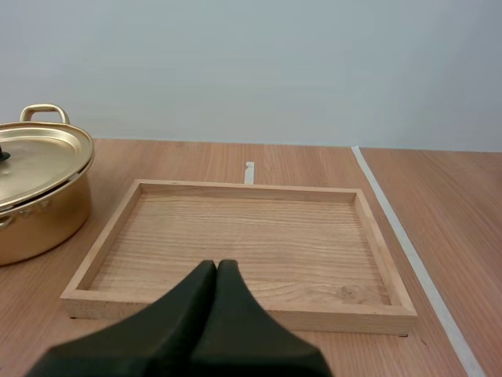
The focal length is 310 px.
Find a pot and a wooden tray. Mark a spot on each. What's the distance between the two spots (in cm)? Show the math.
Pot: pixel (45, 157), depth ~ 28.8 cm
Wooden tray: pixel (307, 245), depth ~ 29.2 cm
Difference across the image ~ 26.5 cm
Depth difference = 29.2 - 28.8 = 0.4 cm
Total distance = sqrt(difference across the image**2 + depth difference**2) = sqrt(26.5**2 + 0.4**2) = 26.5 cm
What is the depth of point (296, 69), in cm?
41.3
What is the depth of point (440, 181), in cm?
40.6
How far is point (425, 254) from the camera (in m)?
0.296
